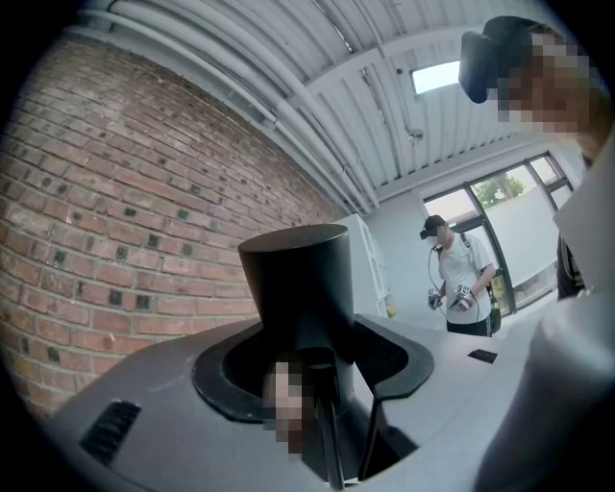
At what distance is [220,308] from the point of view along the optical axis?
412 mm

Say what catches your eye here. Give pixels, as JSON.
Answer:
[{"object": "lamp", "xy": [293, 278]}]

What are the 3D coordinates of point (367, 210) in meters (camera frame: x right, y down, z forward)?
(0.856, -0.522, 2.075)

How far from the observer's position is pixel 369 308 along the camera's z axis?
2.766 feet

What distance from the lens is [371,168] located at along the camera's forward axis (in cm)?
181.5

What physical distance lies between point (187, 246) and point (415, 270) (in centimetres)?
229.6

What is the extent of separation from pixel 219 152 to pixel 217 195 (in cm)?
26.3

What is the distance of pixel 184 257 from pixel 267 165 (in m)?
0.759

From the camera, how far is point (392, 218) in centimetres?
205.2

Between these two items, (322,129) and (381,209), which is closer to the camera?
(322,129)

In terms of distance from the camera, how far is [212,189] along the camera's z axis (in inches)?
20.03

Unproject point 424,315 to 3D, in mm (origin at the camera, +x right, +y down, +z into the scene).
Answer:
(1504, 932, 1527)

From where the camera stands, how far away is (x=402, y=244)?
1902 millimetres

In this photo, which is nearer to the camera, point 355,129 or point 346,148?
point 346,148

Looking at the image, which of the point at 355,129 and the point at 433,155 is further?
the point at 433,155

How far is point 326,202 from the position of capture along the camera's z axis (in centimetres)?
152.7

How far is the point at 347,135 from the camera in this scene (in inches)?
52.91

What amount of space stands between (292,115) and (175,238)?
1057mm
